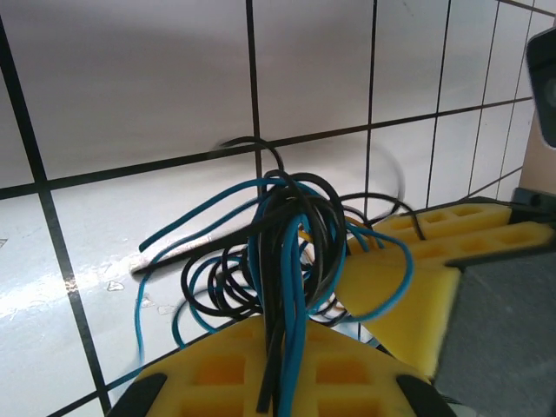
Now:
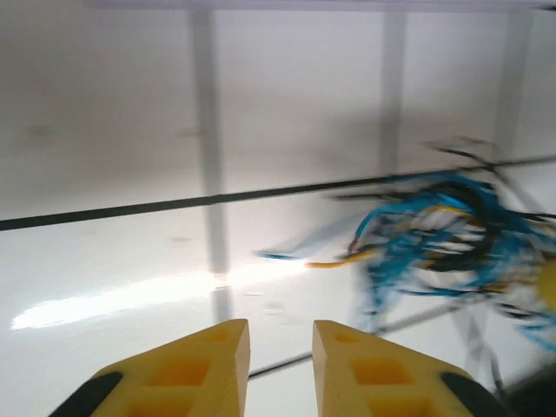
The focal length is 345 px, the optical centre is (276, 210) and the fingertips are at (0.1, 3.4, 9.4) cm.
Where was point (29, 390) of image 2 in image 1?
out of view
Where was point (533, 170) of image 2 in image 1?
[395, 133]
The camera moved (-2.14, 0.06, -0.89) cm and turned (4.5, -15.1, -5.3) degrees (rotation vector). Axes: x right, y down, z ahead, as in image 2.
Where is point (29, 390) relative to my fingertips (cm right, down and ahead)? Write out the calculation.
Same point in image 1: out of view, so can't triangulate
Depth by eye ~ 14.1 cm
Right of the camera ~ -10.2 cm
Down from the camera ~ 7.5 cm
Offset = (right, down, depth) - fingertips = (-10.2, 7.5, 14.1) - (0.1, 3.4, 9.4) = (-10.3, 4.1, 4.7) cm
Between the fingers? no
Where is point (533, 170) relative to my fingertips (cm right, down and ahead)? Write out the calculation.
Same point in image 1: (395, 133)
Lens distortion: small, but the parallax is too slight for a reliable depth
Depth by eye ~ 24.9 cm
Right of the camera ~ 18.9 cm
Down from the camera ~ -2.9 cm
Offset = (right, down, depth) - fingertips = (18.9, -2.9, 24.9) - (0.1, 3.4, 9.4) = (18.8, -6.3, 15.5) cm
Between the fingers? no
